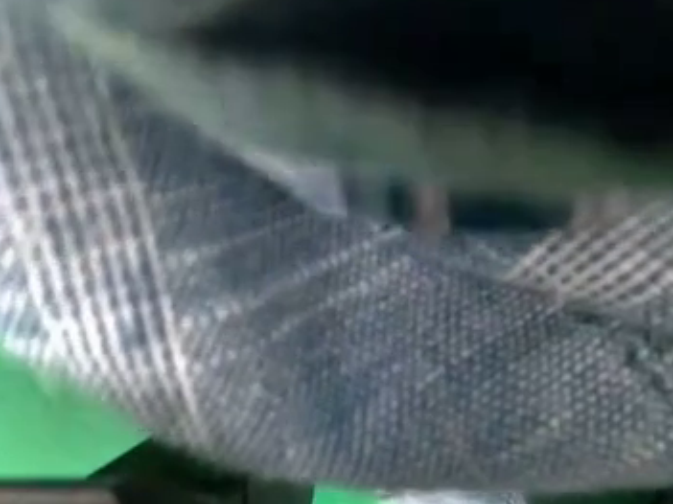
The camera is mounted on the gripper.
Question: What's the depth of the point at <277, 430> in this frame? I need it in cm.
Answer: Maybe 6.6 centimetres.

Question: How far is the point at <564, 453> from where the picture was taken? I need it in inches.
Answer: Roughly 2.5 inches from the viewpoint.

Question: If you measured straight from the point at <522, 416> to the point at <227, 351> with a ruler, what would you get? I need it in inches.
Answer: The distance is about 1.2 inches.

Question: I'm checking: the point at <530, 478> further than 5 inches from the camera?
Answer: no

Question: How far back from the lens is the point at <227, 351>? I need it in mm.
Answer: Depth: 66 millimetres.

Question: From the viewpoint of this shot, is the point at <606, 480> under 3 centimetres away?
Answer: no

